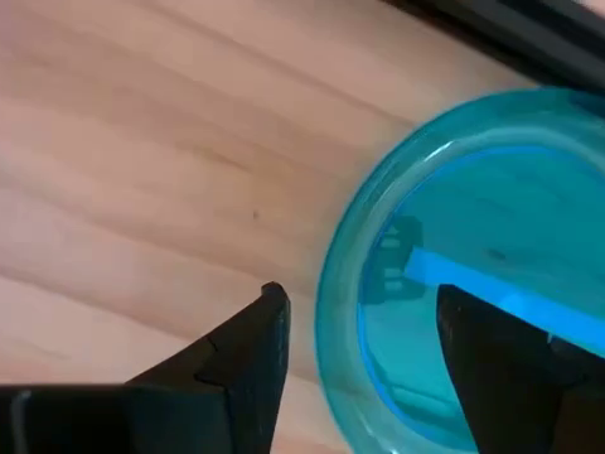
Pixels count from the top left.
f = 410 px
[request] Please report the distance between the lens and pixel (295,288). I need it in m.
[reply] about 0.154 m
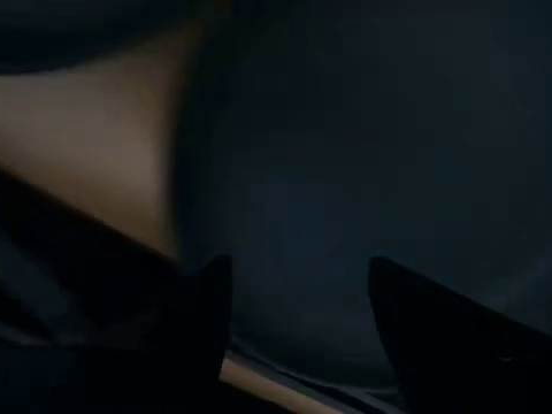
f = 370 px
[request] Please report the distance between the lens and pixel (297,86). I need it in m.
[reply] about 0.139 m
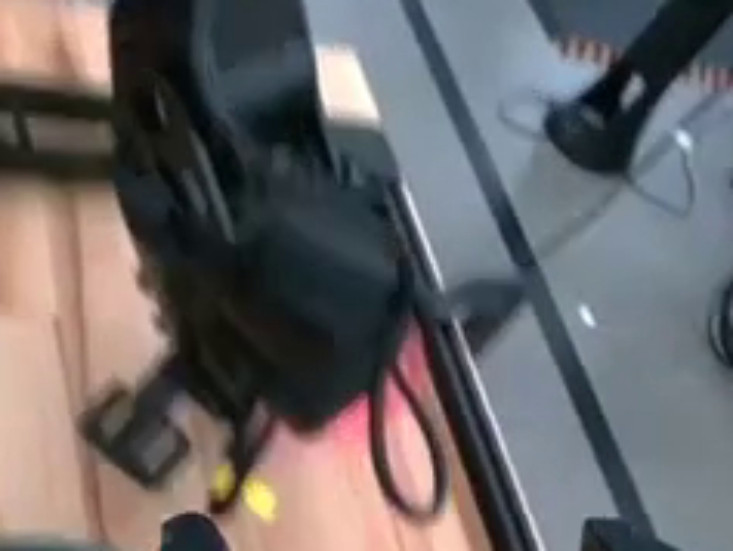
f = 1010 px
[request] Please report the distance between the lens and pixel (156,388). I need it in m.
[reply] about 0.511 m
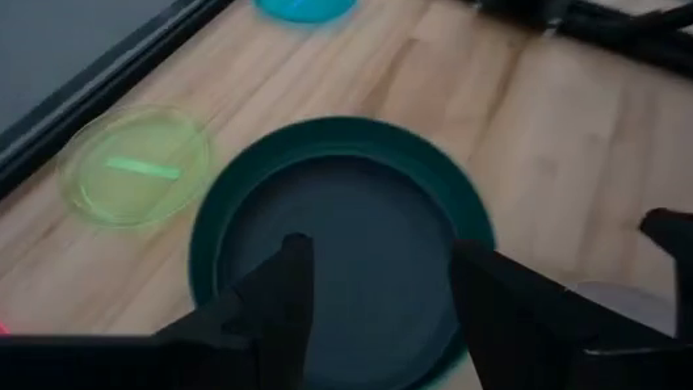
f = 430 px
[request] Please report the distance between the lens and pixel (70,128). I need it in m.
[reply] about 0.452 m
